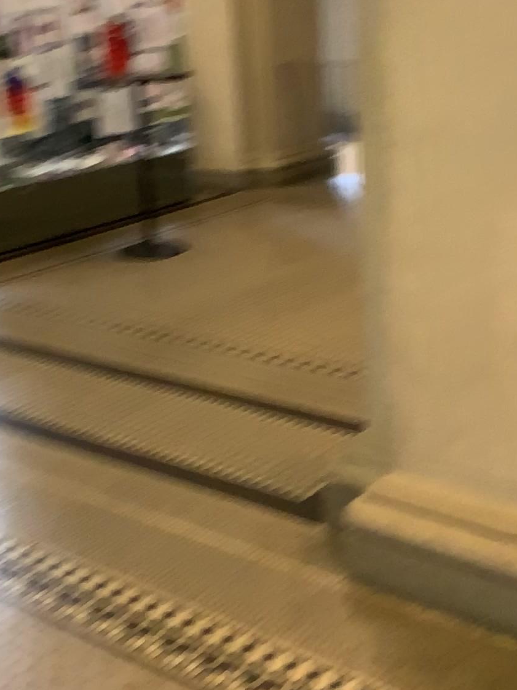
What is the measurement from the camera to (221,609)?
258 cm

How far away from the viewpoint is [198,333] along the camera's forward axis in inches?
186

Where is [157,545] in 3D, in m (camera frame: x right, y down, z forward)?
(-0.29, 0.58, 2.90)

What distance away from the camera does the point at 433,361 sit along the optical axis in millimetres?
2392

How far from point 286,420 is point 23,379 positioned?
1269 mm

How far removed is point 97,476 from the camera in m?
3.35

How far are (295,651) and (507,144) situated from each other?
50.4 inches

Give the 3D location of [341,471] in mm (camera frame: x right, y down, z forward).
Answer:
(259, 392, 3103)

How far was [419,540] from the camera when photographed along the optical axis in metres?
2.47

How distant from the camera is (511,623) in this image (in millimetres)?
2386

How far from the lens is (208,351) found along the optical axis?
447 centimetres

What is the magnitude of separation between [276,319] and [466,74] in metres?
2.81

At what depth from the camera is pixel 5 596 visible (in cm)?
270

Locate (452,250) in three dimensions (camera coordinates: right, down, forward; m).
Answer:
(0.45, -0.22, 2.27)

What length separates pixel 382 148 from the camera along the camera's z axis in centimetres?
231
